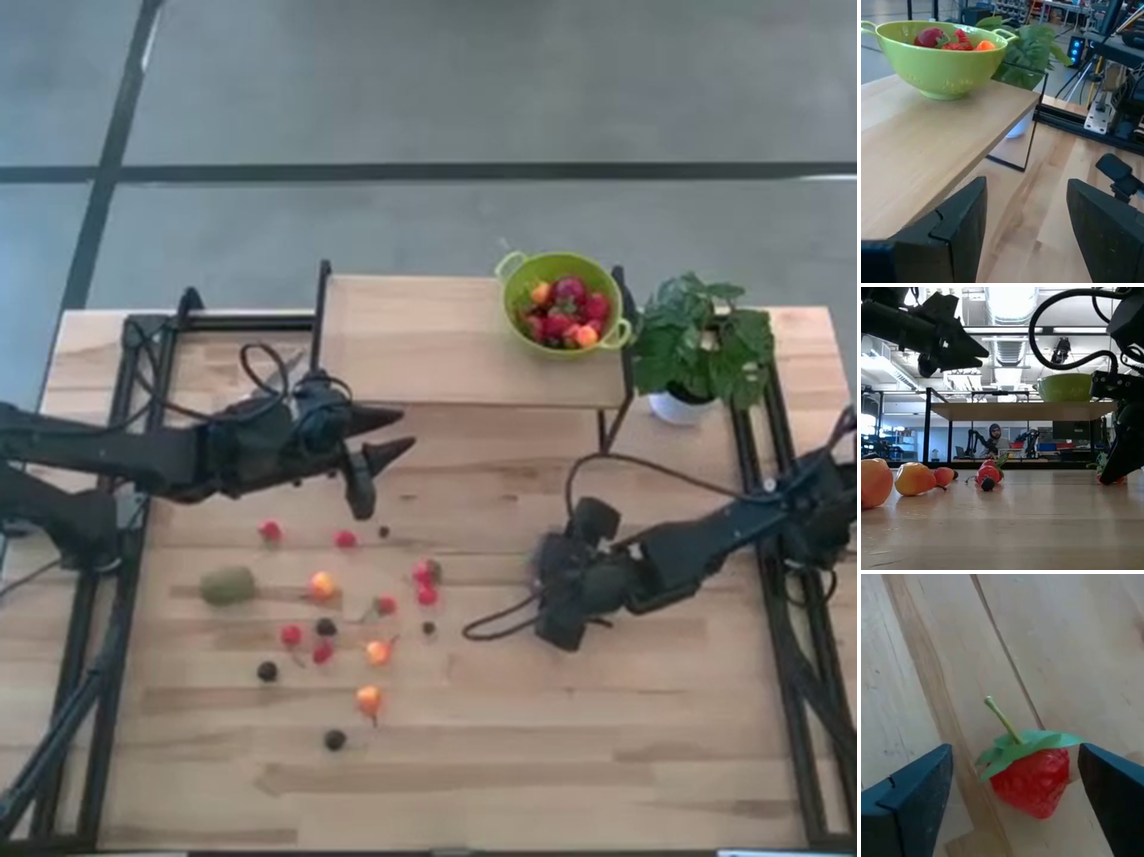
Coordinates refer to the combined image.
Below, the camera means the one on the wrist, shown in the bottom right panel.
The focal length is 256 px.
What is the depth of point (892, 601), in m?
0.124
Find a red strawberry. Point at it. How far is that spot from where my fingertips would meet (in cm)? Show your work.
Where the fingertips would meet: at (1020, 758), depth ≈ 10.9 cm
Red strawberry: at (1032, 780), depth ≈ 9.4 cm
Forward = object depth - fingertip depth = 9.4 - 10.9 = -1.5 cm
Right of the fingertips ≈ 0.3 cm
Down from the fingertips ≈ 0.5 cm
Total distance = √(forward² + right² + down²) = √((-1.5)² + 0.3² + 0.5²) = 1.6 cm
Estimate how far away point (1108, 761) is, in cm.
8.8
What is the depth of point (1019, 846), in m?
0.105
